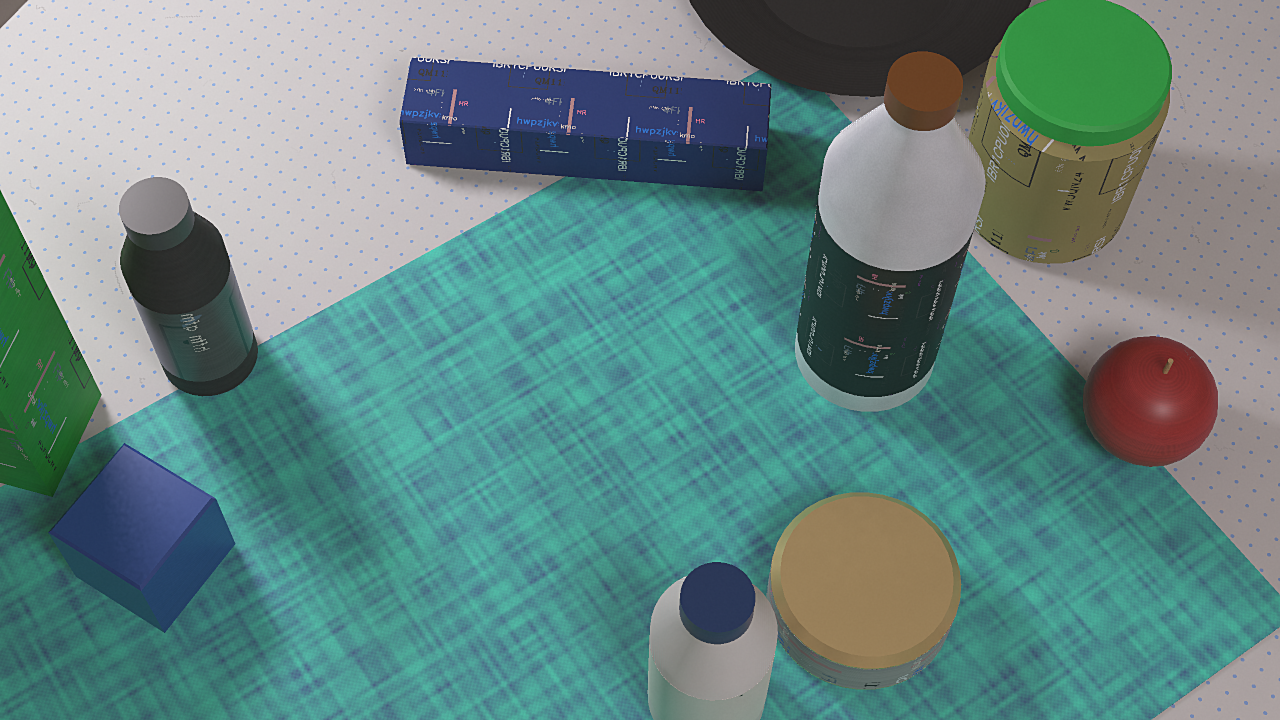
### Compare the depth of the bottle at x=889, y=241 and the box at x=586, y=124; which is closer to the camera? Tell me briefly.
The bottle is closest.

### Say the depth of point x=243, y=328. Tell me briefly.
90.8 cm from the camera.

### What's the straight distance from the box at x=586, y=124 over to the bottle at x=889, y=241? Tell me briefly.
About 22.3 cm, straight-line.

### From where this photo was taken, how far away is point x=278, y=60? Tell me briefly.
Somewhere near 103.2 cm.

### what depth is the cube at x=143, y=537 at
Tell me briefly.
Estimated at 83.5 cm.

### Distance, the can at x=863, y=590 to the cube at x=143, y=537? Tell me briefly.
My estimate is 31.7 cm.

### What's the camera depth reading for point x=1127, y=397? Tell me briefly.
It's roughly 87.5 cm from the lens.

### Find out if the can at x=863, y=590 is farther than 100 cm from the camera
nope

